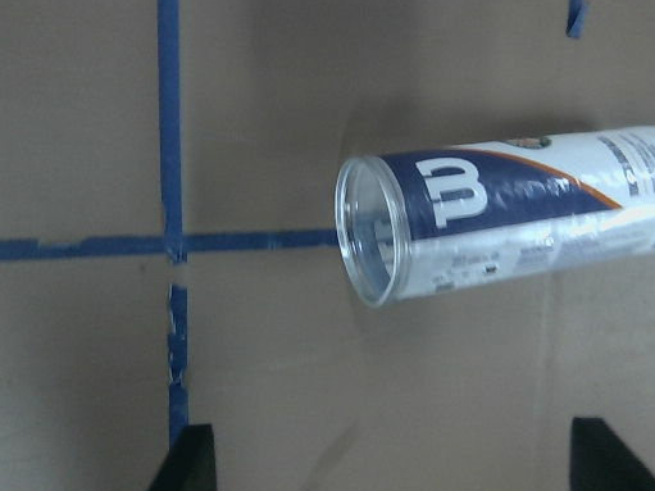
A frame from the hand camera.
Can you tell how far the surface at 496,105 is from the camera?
353 mm

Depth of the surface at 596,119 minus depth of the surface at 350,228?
54 mm

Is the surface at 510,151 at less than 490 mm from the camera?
Yes

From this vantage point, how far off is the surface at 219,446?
337 mm

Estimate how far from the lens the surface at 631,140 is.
321 mm

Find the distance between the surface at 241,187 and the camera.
313 mm

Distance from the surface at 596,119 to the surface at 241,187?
236 mm

